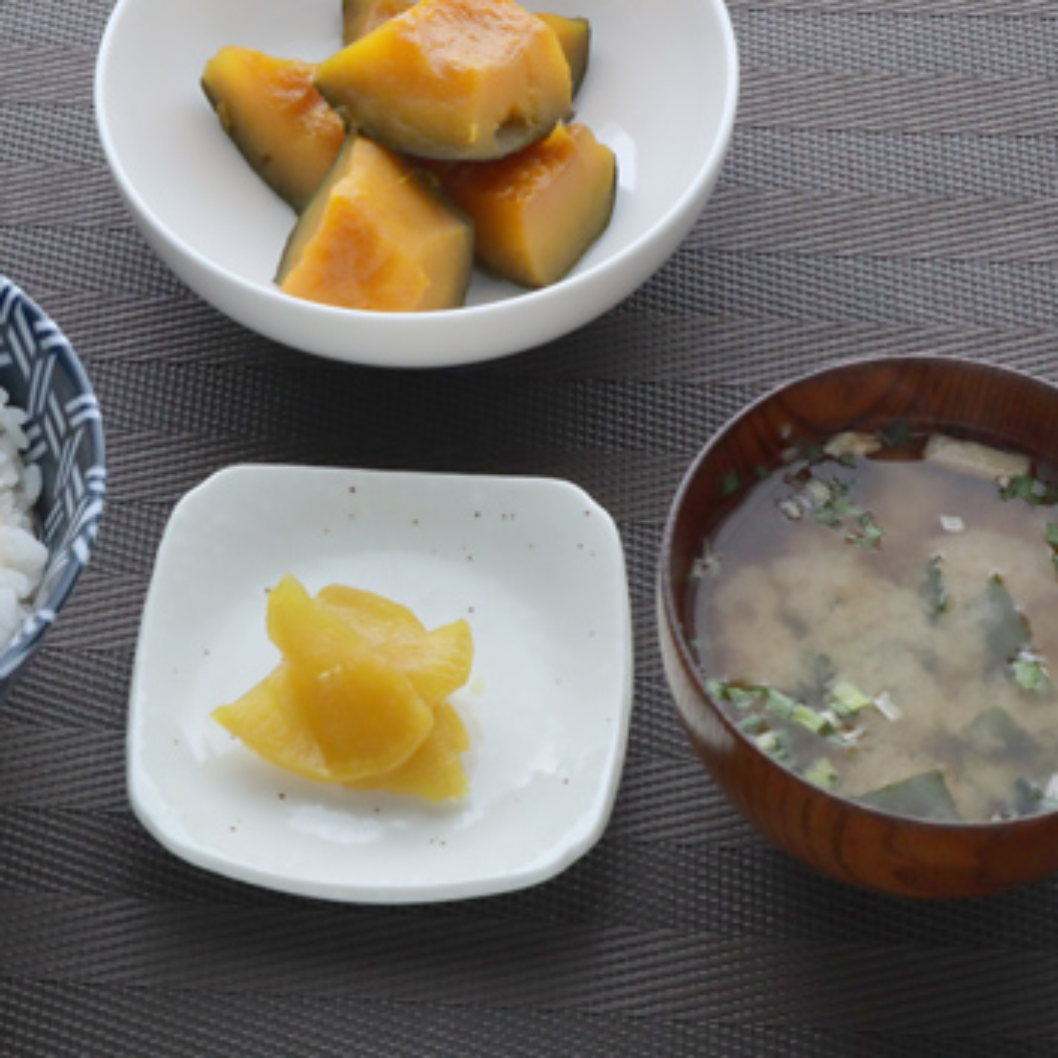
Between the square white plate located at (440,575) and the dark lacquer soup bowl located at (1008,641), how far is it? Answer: approximately 12.7 cm
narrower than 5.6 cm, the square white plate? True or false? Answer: false
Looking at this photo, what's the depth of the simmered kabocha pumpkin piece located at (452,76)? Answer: approximately 66.2 cm
